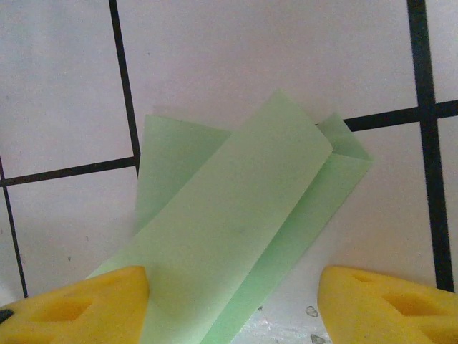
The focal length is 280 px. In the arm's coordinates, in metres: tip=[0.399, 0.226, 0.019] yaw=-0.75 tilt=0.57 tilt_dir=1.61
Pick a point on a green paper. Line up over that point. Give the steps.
Green paper: at (236, 236)
Going straight down, the gripper lands at: (236, 277)
Offset right in the picture ≈ 0.000 m
Offset up in the picture ≈ 0.013 m
Picture right, in the arm's axes = (cos(yaw), sin(yaw)) = (cos(-0.75), sin(-0.75)) = (0.732, -0.682)
Picture up, in the arm's axes = (-sin(yaw), cos(yaw)) = (0.682, 0.732)
Move = offset right × picture right + offset up × picture up = 0.000 × (0.732, -0.682) + 0.013 × (0.682, 0.732) = (0.009, 0.010) m
Goal = tip + move = (0.399, 0.226) + (0.009, 0.010) = (0.408, 0.236) m
Length of the move = √(0.009² + 0.010²) = 0.013 m
Lined up before moving (within 0.02 m)? 0.013 < 0.02, so yes
